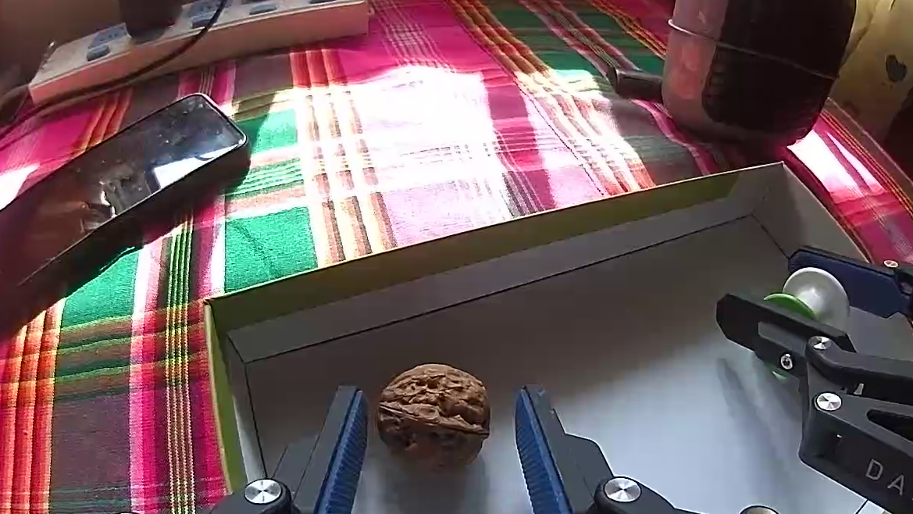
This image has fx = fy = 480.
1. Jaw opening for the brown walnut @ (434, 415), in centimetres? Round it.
Probably around 3 centimetres.
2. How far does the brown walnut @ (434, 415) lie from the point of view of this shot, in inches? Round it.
Depth: 4 inches.
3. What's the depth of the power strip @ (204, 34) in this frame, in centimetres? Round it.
It's roughly 26 centimetres from the lens.
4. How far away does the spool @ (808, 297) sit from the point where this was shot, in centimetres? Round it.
That's 14 centimetres.
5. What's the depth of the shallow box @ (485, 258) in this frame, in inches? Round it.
That's 6 inches.
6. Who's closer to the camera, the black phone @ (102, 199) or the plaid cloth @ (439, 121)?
That's the black phone.
